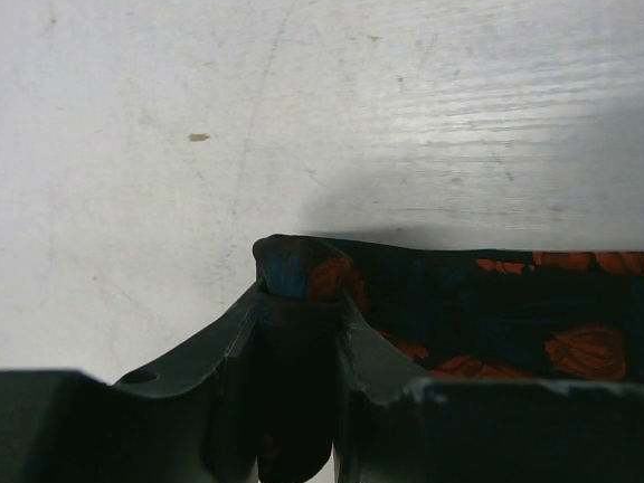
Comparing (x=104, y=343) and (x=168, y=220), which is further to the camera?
(x=104, y=343)

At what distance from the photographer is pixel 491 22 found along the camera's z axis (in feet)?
0.428

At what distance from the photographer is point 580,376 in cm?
12.4

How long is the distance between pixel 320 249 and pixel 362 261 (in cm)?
5.0

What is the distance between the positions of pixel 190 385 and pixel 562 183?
0.116 metres

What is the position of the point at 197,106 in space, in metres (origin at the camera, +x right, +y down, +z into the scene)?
(-0.056, -0.060, 0.195)

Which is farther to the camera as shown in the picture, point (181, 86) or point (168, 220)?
point (168, 220)

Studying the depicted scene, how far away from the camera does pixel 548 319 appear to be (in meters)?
0.127

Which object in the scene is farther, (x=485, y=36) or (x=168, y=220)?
(x=168, y=220)

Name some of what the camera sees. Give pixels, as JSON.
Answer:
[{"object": "tie", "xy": [496, 309]}]

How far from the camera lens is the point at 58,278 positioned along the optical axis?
28.3 cm

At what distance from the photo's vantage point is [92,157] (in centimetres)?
24.1

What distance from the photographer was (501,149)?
135 mm

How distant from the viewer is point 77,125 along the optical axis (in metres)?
0.243

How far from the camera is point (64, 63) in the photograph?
0.784 ft

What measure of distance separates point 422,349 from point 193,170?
0.421ft

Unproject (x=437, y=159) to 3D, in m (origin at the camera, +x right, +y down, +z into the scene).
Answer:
(0.038, -0.027, 0.145)

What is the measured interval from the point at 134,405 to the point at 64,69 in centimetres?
25.9
